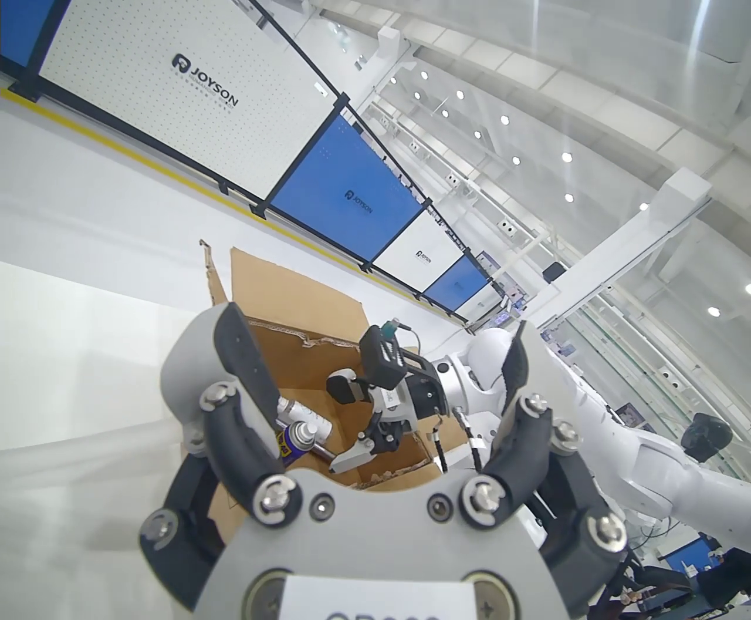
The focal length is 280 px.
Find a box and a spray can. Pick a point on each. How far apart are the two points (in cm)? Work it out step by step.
Box: pixel (306, 328), depth ≈ 44.6 cm
Spray can: pixel (295, 440), depth ≈ 36.4 cm
Offset across the image ≈ 14.2 cm
Depth offset = 44.6 - 36.4 = 8.2 cm
Total distance = √(offset across the image² + depth offset²) = √(14.2² + 8.2²) = 16.4 cm
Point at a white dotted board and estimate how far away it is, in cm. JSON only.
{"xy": [189, 71], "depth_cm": 156.6}
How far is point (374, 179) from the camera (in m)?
2.704
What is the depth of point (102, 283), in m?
1.063
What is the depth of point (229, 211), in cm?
208.5
